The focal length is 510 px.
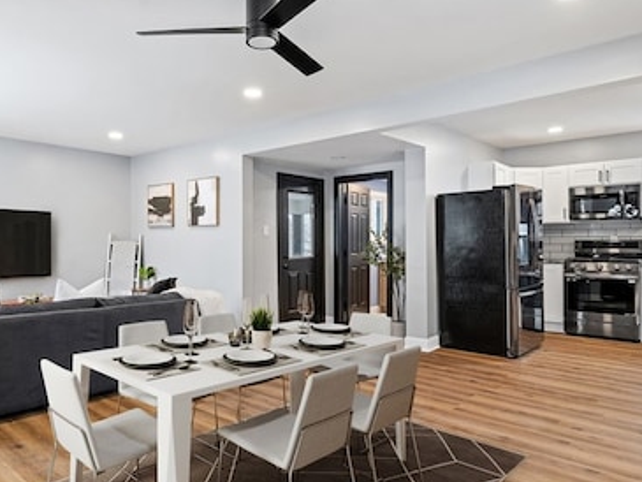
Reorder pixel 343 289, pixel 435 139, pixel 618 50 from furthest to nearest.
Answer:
pixel 343 289 → pixel 435 139 → pixel 618 50

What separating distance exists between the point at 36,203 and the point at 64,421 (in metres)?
5.65

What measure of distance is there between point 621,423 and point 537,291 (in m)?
2.49

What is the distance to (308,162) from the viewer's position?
22.8 ft

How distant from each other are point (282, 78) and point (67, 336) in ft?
8.67

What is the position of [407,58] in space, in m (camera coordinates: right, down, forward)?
(0.62, -1.35, 3.87)

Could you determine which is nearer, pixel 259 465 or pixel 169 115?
pixel 259 465

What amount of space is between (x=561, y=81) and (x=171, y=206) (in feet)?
16.6

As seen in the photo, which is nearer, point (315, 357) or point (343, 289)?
point (315, 357)

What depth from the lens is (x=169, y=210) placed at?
23.3ft

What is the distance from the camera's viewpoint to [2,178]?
625 cm

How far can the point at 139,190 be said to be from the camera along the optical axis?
25.0 feet

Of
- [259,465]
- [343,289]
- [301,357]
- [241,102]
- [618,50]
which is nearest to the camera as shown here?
[301,357]

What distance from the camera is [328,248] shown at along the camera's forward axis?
7756 mm

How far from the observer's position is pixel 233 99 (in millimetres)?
4814

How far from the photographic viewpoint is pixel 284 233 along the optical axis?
717 centimetres

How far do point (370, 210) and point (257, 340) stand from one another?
596 centimetres

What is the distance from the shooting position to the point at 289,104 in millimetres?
5058

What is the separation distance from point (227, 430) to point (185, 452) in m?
0.42

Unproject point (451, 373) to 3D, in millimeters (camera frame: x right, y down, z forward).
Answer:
(1186, 1234, 4823)

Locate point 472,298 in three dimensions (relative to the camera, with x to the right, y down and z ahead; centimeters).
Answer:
(162, 62, 568)

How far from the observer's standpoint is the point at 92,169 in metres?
7.27

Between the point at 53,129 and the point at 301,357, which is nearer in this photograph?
the point at 301,357
